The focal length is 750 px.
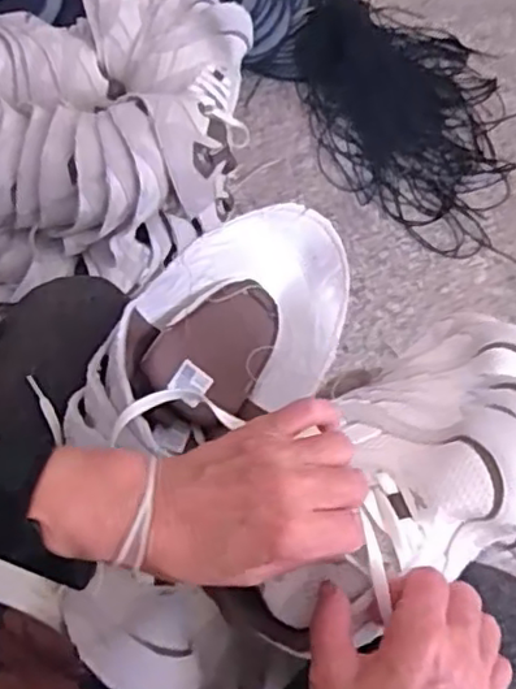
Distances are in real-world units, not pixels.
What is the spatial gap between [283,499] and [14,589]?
252mm

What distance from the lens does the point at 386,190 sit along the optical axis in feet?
3.730

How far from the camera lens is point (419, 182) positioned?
3.746 feet

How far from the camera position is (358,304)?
3.492 ft

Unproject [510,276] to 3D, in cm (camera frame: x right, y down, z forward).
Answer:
(36.0, -9.7, 108.0)

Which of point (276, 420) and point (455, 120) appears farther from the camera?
point (455, 120)

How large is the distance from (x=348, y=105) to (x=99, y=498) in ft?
3.239

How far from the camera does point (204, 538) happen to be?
1.165ft

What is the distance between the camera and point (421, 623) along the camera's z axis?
0.352m

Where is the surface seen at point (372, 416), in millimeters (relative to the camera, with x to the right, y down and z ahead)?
(71, 45, 463)

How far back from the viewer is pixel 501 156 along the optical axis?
3.814 ft

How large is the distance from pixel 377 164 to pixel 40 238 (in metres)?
0.518

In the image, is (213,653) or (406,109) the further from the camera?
(406,109)

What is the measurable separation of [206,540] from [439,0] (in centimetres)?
120.9

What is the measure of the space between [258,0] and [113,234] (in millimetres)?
489

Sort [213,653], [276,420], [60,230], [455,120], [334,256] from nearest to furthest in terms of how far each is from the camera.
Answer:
[276,420]
[213,653]
[334,256]
[60,230]
[455,120]

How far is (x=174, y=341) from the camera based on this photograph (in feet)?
1.750

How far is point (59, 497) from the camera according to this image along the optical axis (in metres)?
0.348

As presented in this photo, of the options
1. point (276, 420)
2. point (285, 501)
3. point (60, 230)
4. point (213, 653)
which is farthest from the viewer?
point (60, 230)

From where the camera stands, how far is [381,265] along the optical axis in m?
1.091

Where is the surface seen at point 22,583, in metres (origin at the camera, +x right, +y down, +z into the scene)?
(-0.161, 0.163, 0.503)

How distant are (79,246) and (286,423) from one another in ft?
1.955

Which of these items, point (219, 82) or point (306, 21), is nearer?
point (219, 82)
